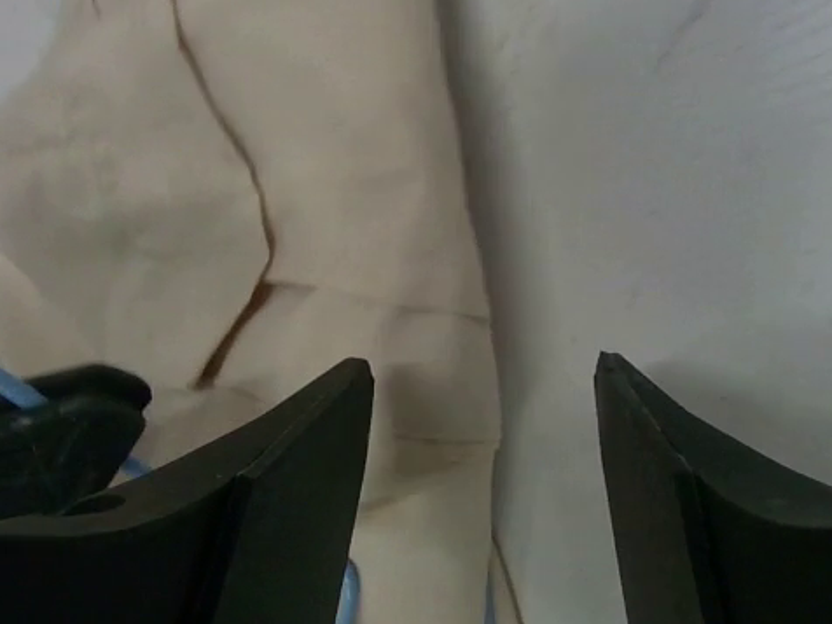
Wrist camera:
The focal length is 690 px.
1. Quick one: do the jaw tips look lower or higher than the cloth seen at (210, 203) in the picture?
Lower.
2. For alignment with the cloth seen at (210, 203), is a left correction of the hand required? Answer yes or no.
yes
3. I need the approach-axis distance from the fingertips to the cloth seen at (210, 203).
7.4 cm.
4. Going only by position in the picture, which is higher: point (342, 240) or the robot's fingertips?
Point (342, 240).
